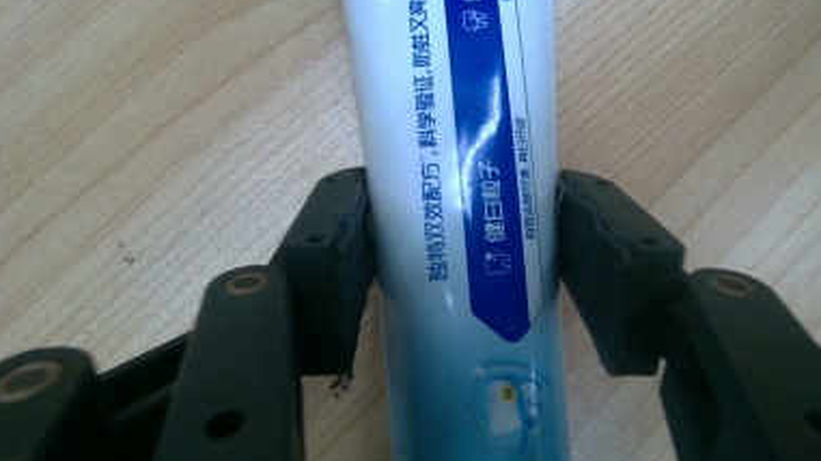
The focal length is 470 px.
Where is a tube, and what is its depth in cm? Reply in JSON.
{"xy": [451, 106], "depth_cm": 7.6}
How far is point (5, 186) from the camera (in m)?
0.112
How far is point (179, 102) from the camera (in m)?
0.114
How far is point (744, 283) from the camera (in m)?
0.069
